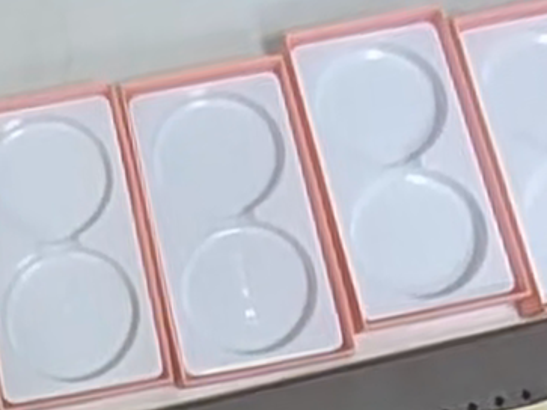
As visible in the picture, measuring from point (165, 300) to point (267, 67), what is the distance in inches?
4.91

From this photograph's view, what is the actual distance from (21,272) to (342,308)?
14.9cm

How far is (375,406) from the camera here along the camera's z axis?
55.9cm

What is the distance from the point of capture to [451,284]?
57.4cm

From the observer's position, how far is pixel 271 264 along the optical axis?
563 mm

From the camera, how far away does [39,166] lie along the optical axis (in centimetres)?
55.1

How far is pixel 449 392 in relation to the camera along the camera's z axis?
56.9 cm

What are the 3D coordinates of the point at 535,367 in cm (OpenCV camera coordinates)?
(12.1, 7.6, 58.1)

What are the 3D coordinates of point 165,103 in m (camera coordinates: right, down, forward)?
(-0.052, -0.049, 0.569)

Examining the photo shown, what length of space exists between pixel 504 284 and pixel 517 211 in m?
0.034

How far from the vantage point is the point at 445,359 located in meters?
0.570

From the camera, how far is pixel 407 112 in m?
0.591

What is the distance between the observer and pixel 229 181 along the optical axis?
56.8 centimetres

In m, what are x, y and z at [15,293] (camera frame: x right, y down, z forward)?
(-0.118, 0.040, 0.534)

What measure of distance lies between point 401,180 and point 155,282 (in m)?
0.128

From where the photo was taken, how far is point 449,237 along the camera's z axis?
58.1cm
